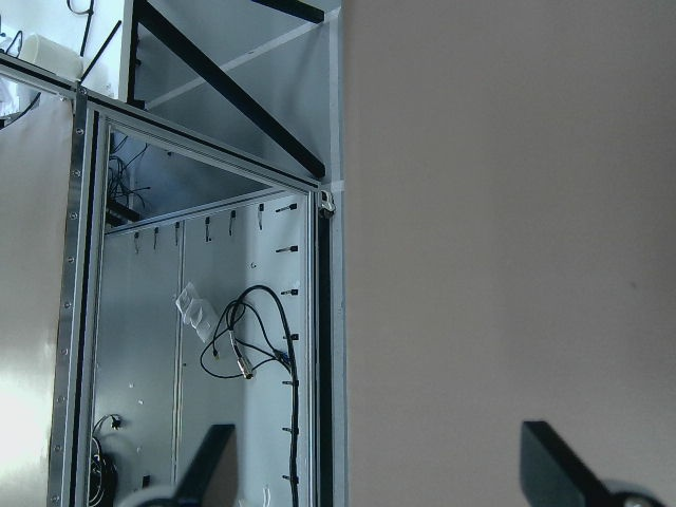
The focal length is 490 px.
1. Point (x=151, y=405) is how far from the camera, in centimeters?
Around 142.0 cm
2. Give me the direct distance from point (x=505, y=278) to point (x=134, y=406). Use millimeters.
Around 1370 mm
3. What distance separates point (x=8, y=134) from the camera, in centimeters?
Around 88.4 cm
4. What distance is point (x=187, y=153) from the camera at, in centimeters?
Around 92.7 cm
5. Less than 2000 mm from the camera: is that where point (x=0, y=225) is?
Yes
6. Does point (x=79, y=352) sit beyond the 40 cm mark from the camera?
Yes
